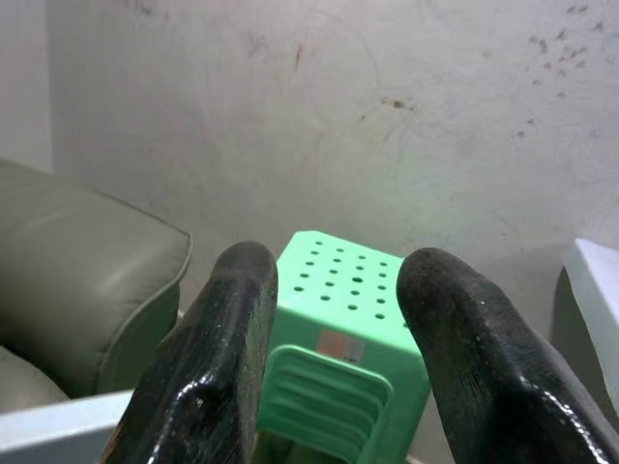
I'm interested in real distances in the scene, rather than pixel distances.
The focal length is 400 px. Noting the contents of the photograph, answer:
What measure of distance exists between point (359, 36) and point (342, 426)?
2.200ft

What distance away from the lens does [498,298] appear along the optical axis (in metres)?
0.072

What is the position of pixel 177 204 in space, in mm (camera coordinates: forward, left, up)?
(1025, 359, 66)

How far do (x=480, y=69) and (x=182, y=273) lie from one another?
0.596m

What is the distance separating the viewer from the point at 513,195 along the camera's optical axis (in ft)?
2.296

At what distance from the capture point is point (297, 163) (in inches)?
33.47

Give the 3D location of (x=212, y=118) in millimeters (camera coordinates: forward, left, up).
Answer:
(902, 236, 257)

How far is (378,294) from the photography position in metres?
0.596

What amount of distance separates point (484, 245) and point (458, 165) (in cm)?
15.9

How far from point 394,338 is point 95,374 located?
1.289 ft

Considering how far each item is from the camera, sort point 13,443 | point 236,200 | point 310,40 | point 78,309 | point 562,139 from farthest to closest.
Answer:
point 236,200 > point 310,40 > point 562,139 > point 78,309 > point 13,443

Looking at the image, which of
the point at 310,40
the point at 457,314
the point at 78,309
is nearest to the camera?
the point at 457,314

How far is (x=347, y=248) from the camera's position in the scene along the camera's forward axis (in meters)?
0.711

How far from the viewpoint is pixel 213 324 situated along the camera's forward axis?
0.206ft

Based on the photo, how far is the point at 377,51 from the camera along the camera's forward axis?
0.728 meters

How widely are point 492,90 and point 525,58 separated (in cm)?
6.5

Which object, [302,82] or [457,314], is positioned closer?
[457,314]

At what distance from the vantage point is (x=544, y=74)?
0.631 metres

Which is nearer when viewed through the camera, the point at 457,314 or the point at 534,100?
the point at 457,314

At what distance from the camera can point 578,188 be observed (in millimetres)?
655

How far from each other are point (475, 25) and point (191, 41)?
59.1 cm

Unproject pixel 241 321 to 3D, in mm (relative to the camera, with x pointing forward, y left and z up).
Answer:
(65, 12, -15)

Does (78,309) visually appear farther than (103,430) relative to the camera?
Yes
